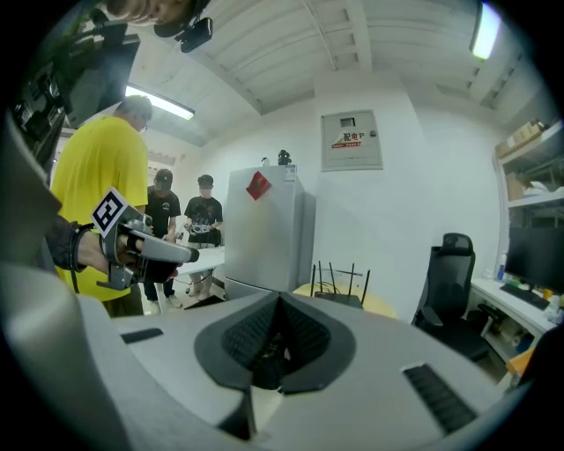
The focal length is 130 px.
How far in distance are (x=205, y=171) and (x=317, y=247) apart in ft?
8.053

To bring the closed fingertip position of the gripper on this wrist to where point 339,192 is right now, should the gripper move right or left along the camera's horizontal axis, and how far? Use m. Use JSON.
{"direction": "right", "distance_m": 0.469}

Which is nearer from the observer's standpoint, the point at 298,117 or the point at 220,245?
the point at 298,117

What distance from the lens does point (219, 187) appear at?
2004 millimetres

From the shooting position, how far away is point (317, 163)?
1.223 meters

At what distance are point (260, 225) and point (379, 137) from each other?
3.831 feet

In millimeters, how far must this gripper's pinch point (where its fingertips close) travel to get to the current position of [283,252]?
742

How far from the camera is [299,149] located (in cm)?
133.7

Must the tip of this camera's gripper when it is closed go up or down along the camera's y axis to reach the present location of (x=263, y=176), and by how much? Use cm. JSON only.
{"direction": "up", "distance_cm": 37.1}

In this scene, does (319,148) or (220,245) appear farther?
(220,245)

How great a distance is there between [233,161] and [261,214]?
1.460m

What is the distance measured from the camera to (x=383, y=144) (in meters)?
0.806

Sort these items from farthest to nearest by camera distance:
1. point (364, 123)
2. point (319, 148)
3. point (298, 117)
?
point (298, 117), point (319, 148), point (364, 123)

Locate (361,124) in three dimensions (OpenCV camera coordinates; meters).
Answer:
(0.687, -0.844, 0.878)

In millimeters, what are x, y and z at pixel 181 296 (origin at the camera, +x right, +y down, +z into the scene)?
(-1409, 1041, 1483)

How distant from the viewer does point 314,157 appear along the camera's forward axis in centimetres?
125.2

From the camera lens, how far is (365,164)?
2.908 feet

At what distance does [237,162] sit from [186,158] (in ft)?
7.240

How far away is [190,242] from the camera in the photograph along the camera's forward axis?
1.527 meters

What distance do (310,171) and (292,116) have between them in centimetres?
82.8

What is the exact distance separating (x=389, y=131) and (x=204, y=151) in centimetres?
304.0

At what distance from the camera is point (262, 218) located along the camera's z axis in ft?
2.870

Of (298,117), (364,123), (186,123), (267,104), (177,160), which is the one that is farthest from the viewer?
(177,160)

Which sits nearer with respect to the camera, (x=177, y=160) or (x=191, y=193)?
(x=191, y=193)

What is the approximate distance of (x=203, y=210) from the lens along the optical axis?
5.286 ft

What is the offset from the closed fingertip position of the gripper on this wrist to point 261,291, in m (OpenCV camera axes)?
(-0.136, 0.431, 0.772)

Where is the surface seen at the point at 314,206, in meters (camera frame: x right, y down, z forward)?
(0.311, -0.158, 1.232)
